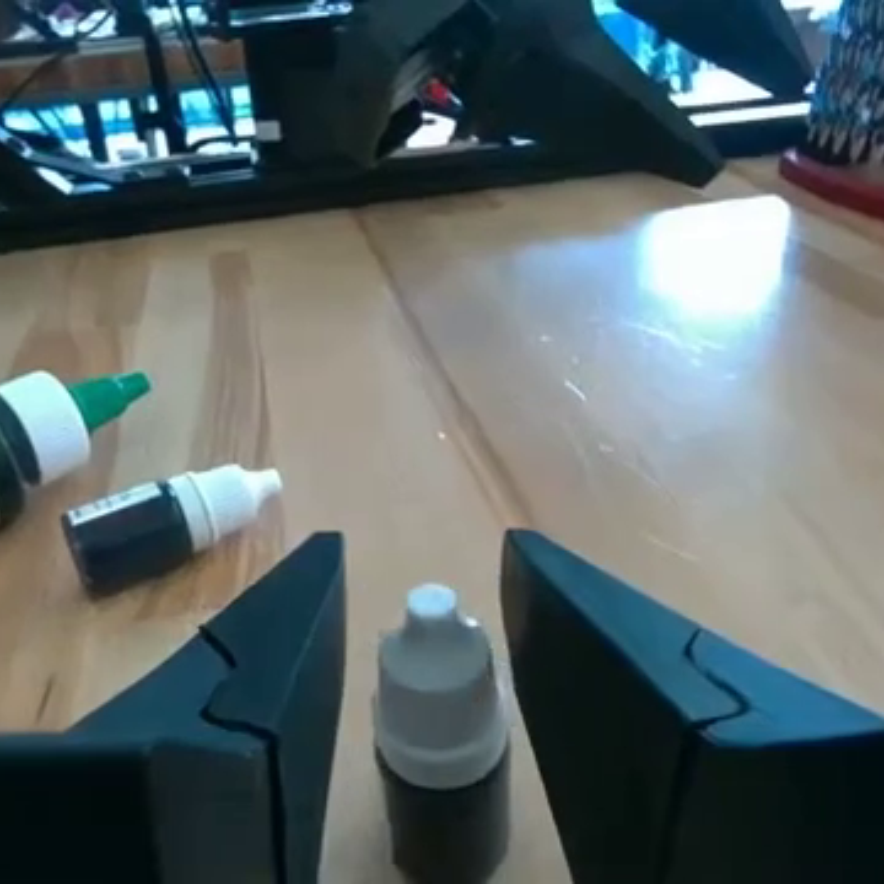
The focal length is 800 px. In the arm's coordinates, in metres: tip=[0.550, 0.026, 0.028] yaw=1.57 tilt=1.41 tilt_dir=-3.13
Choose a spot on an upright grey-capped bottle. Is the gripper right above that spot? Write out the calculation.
Upright grey-capped bottle: pixel (440, 715)
Going straight down, the gripper lands at: (457, 773)
Error right in the image ≈ -0.002 m
Error up in the image ≈ -0.019 m (measured parallel to the ground, though from here the point appears above the landing spot)
Image right, in the arm's axes = (cos(yaw), sin(yaw)) = (cos(1.57), sin(1.57)) = (0.001, 1.000)
Image up, in the arm's axes = (-sin(yaw), cos(yaw)) = (-1.000, 0.001)
Move = error right × image right + error up × image up = -0.002 × (0.001, 1.000) + (-0.019) × (-1.000, 0.001) = (0.019, -0.002) m
Goal = tip + move = (0.550, 0.026) + (0.019, -0.002) = (0.569, 0.024) m
Length of the move = √(0.019² + (-0.002)²) = 0.019 m
Lined up (within 0.02 m)? 0.019 < 0.02, so yes
